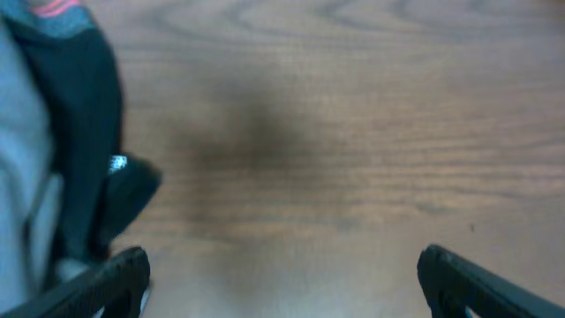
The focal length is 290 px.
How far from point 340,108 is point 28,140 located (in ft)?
0.841

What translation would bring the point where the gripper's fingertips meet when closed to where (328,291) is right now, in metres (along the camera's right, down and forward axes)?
(0.037, 0.075, 0.139)

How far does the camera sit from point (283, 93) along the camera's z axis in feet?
0.963

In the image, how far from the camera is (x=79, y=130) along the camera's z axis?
0.236 meters

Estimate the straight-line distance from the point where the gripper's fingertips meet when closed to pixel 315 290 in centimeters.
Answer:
15.9

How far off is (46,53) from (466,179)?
402 millimetres

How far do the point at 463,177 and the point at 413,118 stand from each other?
0.075 metres

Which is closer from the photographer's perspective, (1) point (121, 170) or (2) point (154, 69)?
(1) point (121, 170)

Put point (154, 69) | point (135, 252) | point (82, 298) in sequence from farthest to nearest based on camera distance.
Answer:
1. point (154, 69)
2. point (135, 252)
3. point (82, 298)

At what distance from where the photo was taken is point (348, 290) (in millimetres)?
236

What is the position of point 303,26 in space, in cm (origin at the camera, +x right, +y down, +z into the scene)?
(2.1, -15.1, 32.5)

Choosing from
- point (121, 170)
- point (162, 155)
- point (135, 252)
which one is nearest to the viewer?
point (135, 252)

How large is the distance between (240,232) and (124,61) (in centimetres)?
21.0

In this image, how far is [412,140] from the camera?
0.288m

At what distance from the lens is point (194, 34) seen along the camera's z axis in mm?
308

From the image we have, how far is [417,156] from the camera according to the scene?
28.3 centimetres

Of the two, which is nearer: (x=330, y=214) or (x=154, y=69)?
(x=330, y=214)

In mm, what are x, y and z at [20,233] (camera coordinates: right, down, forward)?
(-166, 46, 178)

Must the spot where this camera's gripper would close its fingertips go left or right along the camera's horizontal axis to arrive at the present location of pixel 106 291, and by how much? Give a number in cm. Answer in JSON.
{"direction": "left", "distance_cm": 4.5}

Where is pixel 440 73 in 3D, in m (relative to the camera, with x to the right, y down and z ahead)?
(0.175, -0.097, 0.320)

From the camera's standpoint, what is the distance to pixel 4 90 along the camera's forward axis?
199mm

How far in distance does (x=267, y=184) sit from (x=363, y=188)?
89mm

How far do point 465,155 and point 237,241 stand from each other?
9.42 inches

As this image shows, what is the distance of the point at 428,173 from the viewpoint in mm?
278

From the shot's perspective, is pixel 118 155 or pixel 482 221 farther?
pixel 482 221

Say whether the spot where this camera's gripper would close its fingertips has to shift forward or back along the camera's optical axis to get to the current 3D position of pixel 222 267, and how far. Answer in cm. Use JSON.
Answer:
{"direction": "forward", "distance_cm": 13.8}

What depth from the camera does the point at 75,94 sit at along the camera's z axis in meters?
0.247
